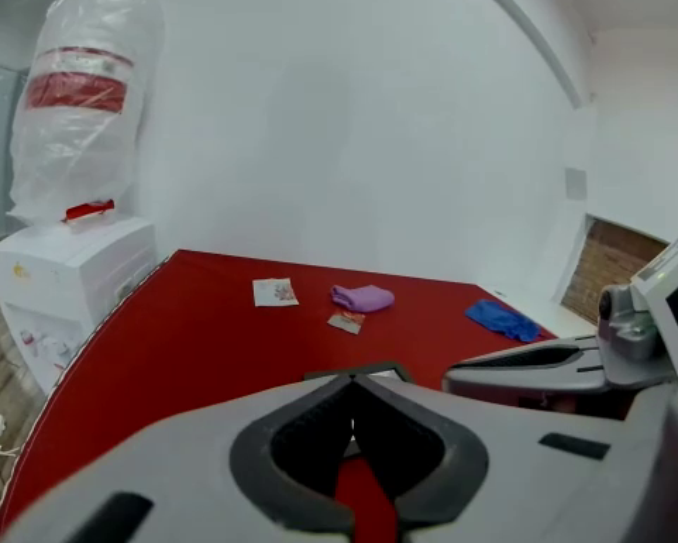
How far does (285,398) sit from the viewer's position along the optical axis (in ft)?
0.25

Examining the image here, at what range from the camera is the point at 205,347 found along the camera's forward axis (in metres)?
0.26

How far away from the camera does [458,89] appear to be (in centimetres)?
54.1

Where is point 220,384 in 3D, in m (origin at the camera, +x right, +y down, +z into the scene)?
(-0.142, 0.133, 0.219)

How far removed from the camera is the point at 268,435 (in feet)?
0.17

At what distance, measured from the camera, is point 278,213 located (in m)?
0.56

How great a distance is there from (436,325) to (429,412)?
1.522 feet

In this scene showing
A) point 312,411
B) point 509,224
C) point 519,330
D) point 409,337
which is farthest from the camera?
point 509,224

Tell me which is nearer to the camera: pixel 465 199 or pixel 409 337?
pixel 409 337

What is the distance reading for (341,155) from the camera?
54.5 centimetres

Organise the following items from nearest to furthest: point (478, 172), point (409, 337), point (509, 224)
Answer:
point (409, 337) < point (478, 172) < point (509, 224)

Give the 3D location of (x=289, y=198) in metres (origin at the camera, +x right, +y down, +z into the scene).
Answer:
(-0.134, -0.198, 0.552)

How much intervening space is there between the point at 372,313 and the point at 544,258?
1483 mm

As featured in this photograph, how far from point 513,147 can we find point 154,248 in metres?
1.36

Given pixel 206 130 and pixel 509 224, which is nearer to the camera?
pixel 206 130

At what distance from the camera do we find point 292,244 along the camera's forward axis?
603mm

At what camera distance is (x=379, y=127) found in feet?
1.77

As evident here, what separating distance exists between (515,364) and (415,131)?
2.252ft

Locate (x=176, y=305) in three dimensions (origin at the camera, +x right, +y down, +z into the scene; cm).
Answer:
(-28.1, 5.8, 32.0)

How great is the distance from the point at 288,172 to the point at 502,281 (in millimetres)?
1178

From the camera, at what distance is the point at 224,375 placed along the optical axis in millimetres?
231

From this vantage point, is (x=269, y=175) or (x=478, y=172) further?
(x=478, y=172)

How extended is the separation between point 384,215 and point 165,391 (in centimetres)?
65.3
